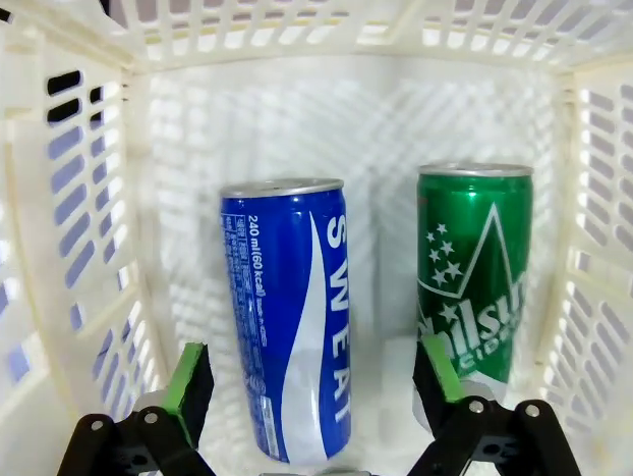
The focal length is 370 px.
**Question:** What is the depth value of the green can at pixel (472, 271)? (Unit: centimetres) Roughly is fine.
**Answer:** 14

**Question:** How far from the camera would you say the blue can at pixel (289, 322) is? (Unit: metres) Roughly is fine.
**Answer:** 0.14

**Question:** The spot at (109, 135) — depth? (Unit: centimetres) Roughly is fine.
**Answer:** 14

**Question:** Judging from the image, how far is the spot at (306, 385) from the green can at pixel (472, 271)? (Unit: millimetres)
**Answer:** 82

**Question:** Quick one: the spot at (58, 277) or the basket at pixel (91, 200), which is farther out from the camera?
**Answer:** basket at pixel (91, 200)

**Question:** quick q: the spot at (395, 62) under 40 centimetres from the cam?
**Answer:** Yes

